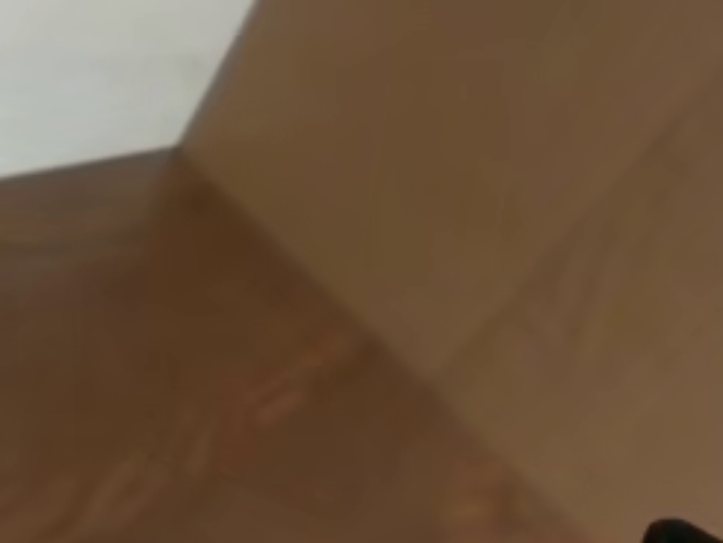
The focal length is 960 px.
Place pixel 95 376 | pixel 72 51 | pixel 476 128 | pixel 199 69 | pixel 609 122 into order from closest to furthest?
1. pixel 95 376
2. pixel 72 51
3. pixel 609 122
4. pixel 476 128
5. pixel 199 69

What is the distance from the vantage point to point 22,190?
90.9 centimetres

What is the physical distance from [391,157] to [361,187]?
0.159 feet

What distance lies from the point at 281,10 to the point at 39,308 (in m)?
0.458

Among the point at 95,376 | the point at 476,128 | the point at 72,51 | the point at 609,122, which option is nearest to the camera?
the point at 95,376

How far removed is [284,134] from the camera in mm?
1101

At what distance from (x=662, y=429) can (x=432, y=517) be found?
0.233m

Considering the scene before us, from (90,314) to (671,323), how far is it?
52.7 centimetres

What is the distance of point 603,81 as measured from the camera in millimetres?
923

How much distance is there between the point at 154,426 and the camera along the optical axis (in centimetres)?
77.9

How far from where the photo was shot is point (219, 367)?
888 mm

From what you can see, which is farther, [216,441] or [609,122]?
[609,122]

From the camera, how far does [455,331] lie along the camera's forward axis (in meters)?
1.058

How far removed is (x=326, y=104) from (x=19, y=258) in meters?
0.397

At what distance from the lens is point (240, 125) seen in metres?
1.126

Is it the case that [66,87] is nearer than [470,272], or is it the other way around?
[66,87]

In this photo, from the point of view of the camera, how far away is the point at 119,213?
98.1 centimetres

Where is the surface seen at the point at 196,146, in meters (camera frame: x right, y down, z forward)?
(-0.202, -0.153, 1.158)

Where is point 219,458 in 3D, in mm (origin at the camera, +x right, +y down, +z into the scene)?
(-119, 156, 798)

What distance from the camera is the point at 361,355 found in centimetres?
106.2

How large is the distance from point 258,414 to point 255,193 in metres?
0.344

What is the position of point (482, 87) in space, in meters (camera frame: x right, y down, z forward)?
(0.113, -0.181, 0.980)
